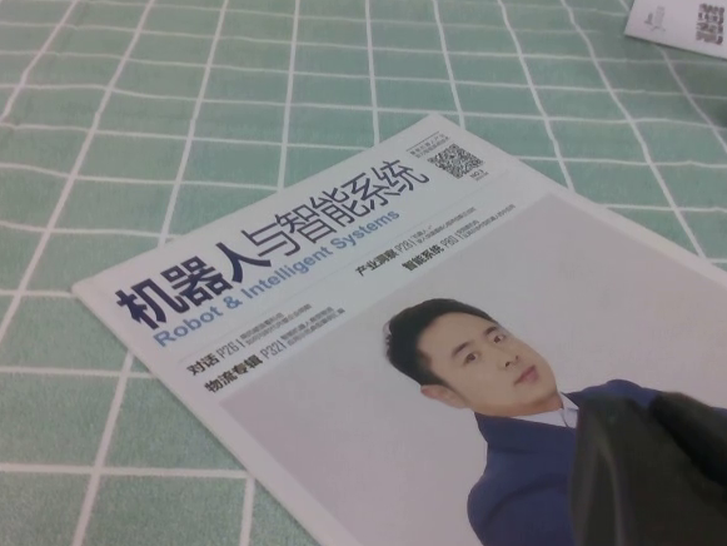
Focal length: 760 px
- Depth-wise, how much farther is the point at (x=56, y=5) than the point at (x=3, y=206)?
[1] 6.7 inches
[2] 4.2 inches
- 1
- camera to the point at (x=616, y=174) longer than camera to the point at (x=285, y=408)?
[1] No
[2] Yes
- 2
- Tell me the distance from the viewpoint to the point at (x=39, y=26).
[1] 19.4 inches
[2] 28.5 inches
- 1
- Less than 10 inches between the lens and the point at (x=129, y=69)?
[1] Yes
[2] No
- 2
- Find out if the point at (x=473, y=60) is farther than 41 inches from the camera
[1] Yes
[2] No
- 2
